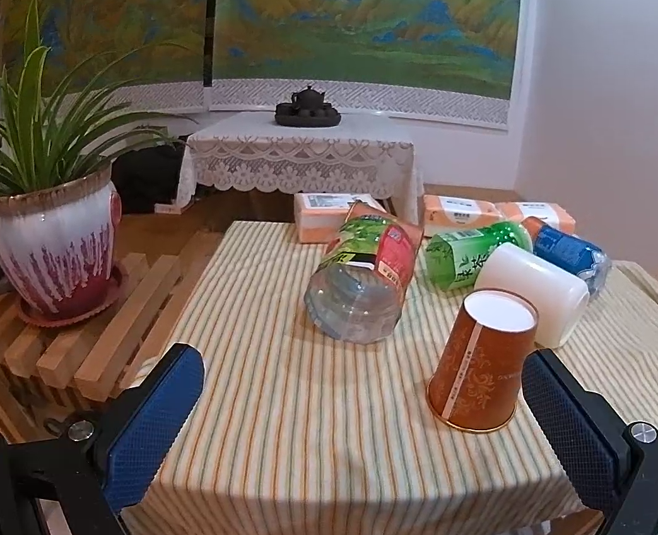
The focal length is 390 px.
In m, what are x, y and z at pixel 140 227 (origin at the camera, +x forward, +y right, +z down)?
(1.291, -0.689, -0.131)

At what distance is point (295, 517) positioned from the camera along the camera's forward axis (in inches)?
8.21

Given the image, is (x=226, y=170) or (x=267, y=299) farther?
(x=226, y=170)

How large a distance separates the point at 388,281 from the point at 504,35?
1.827 m

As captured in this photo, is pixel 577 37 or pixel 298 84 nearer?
pixel 577 37

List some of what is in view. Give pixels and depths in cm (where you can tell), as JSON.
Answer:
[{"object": "green bottle", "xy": [465, 254], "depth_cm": 39.3}, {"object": "clear bottle", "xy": [361, 276]}, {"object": "white jar", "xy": [535, 291]}]

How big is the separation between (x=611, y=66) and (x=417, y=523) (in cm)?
150.2

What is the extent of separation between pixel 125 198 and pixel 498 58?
1.805 m

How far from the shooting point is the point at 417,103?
169.4cm

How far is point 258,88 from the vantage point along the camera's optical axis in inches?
66.02

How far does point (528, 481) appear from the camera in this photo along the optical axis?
20.4cm

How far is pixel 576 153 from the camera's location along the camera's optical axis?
4.194 ft

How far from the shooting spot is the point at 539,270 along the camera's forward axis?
1.033 ft

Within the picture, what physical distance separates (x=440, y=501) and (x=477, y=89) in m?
1.872

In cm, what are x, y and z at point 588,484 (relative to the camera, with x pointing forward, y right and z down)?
(6.3, 5.6, 5.1)

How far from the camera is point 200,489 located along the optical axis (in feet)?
0.662

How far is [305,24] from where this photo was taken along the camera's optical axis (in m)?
1.527

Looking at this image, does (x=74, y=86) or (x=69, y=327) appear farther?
(x=74, y=86)
